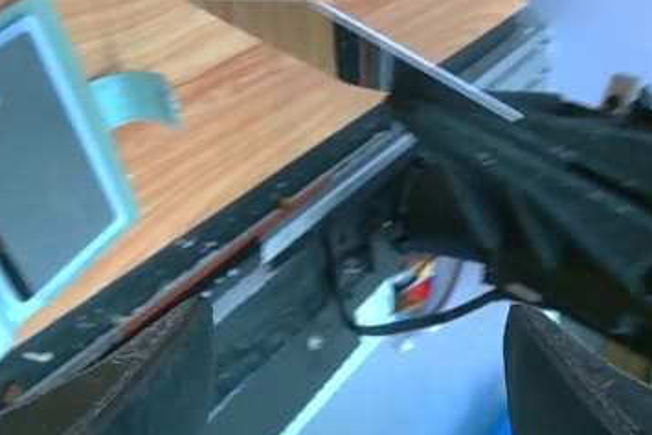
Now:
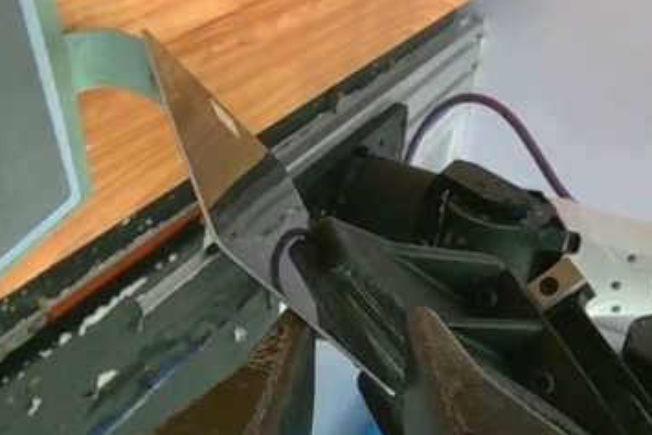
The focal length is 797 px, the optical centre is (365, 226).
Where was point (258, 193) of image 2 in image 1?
moved
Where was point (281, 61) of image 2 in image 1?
[316, 85]
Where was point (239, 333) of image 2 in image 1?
[314, 341]
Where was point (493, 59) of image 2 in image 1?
[564, 61]
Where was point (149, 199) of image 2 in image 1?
[198, 220]
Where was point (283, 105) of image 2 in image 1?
[325, 126]
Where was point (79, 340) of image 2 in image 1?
hidden
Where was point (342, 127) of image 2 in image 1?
[397, 142]
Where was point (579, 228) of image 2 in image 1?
hidden
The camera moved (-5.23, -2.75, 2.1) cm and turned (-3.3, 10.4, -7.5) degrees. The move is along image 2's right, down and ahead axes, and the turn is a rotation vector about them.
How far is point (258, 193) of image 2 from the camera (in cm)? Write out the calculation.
In image 1: it moved, so can't triangulate
Depth by eye ≈ 17.4 cm
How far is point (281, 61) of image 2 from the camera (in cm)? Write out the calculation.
In image 1: (316, 85)
Lens distortion: small
With the camera's turn undone = (316, 85) rotated by (3.3, -10.4, 7.5) degrees = (189, 18)
Parallax in x = 189 − 281 = -92 px
Pixels from centre = 189 − 365 = -176 px
Depth = (focal length × move right − pixels from centre × move ahead) ÷ parallax = (797 × (-5.23) − (-176) × 2.1) ÷ (-92) = (-4168.31 − (-369.6)) ÷ (-92) = -3798.71 ÷ (-92) = 41.3 cm
